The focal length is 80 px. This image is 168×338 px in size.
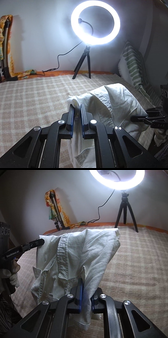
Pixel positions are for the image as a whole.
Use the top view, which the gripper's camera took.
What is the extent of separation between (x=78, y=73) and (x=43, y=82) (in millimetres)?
248

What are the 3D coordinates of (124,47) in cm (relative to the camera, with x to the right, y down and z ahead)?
(42.9, -36.8, 68.5)

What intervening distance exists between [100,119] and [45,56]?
40.0 cm

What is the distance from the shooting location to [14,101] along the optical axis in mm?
192

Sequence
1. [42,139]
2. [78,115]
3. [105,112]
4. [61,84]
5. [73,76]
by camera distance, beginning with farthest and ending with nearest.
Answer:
[73,76]
[61,84]
[105,112]
[78,115]
[42,139]

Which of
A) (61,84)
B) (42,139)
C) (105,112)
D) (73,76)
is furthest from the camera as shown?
(73,76)

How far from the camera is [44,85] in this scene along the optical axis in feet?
1.041

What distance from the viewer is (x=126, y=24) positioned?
51.5cm

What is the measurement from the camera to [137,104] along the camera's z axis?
0.187 metres

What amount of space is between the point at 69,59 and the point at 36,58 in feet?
0.651

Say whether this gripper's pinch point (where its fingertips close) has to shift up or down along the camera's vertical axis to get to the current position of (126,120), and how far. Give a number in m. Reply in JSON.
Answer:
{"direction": "down", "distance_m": 0.058}

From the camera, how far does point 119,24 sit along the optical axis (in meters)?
0.299

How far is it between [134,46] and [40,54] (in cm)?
101.3

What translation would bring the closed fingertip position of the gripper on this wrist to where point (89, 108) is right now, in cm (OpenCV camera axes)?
(2.2, 0.9, 0.8)

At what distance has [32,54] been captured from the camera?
1.072 feet

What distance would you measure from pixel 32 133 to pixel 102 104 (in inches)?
4.94

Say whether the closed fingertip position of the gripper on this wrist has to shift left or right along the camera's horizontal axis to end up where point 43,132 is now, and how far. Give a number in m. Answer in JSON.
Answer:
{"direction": "left", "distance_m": 0.025}

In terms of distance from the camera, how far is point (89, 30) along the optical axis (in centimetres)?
33.5

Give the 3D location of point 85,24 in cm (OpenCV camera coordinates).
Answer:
(1.3, -29.4, 31.2)

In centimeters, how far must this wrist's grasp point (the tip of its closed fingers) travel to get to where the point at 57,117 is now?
12.8

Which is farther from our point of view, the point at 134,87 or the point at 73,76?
the point at 134,87

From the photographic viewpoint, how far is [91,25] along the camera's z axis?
12.67 inches

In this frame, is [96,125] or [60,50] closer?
[96,125]

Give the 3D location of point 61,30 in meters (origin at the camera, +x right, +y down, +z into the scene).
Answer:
(-0.111, -0.278, 0.333)

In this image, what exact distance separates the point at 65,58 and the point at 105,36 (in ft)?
0.889

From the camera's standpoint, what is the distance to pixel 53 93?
300 mm

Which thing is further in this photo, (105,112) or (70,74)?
(70,74)
